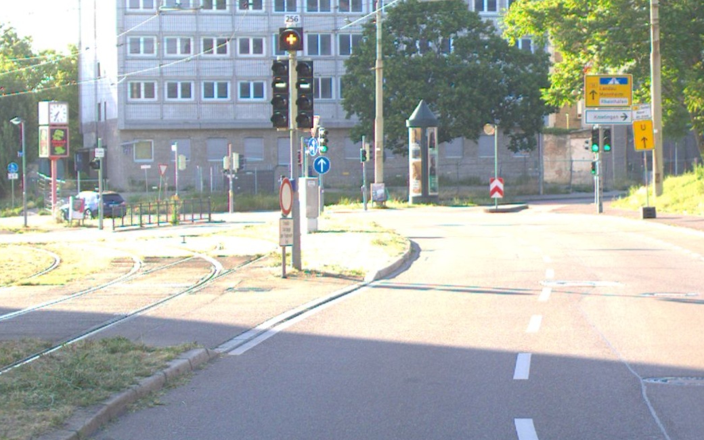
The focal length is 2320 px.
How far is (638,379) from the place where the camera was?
19314 millimetres

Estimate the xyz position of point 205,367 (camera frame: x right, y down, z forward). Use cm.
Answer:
(-121, 122, 1925)

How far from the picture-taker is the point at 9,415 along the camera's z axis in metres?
15.3

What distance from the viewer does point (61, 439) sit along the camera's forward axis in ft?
45.6

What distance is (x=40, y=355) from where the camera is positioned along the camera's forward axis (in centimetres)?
2118

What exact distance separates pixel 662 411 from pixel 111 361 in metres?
5.20

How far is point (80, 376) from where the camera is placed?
18329mm

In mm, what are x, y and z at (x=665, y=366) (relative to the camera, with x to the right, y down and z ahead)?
(2846, 1316, 20976)

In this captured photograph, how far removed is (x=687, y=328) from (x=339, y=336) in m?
4.18

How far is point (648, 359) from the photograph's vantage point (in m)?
21.8

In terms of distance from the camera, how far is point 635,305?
1203 inches

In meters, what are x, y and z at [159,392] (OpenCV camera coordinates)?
(-1.41, 1.25, 16.96)

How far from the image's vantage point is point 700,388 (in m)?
18.8

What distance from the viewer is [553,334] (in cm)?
2538

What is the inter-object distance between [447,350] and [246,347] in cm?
200

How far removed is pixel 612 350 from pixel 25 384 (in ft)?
23.9
